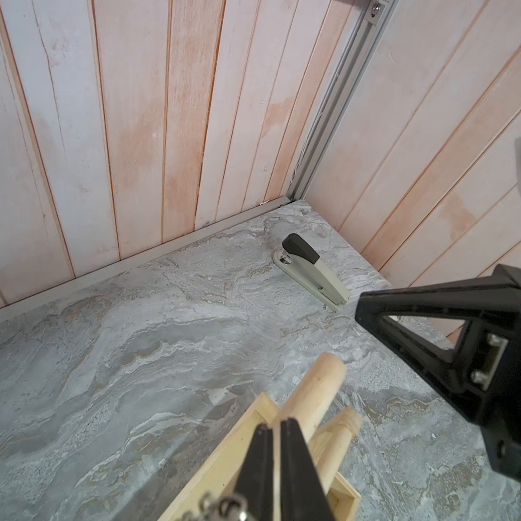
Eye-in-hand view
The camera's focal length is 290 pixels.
Question: The stapler — how long is it?
Answer: Around 14.0 centimeters long.

